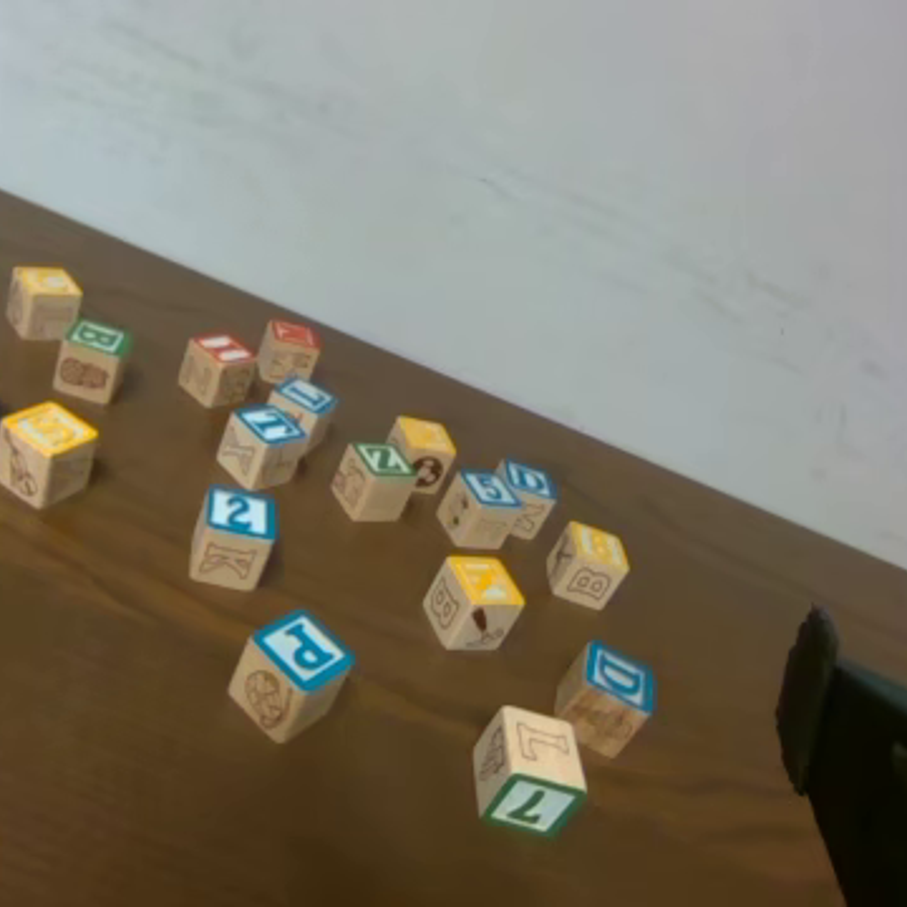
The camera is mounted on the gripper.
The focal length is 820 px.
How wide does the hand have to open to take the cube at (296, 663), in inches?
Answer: 1.6 inches wide.
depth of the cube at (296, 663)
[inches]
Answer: Depth: 11.4 inches.
